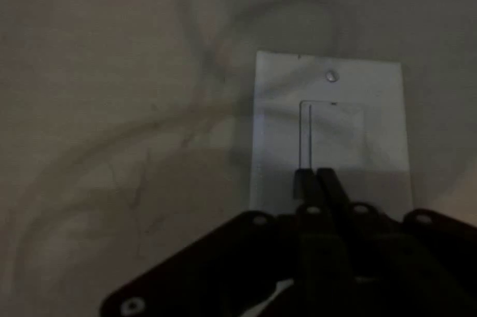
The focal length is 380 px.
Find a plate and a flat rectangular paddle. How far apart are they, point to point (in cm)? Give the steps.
Plate: pixel (274, 129), depth ~ 19.4 cm
Flat rectangular paddle: pixel (339, 134), depth ~ 19.7 cm
Offset across the image ~ 3.4 cm
Depth offset = 19.7 - 19.4 = 0.3 cm
Total distance = sqrt(offset across the image**2 + depth offset**2) = sqrt(3.4**2 + 0.3**2) = 3.4 cm
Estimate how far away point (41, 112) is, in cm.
18.7
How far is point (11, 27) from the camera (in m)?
0.20
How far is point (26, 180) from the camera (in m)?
0.18
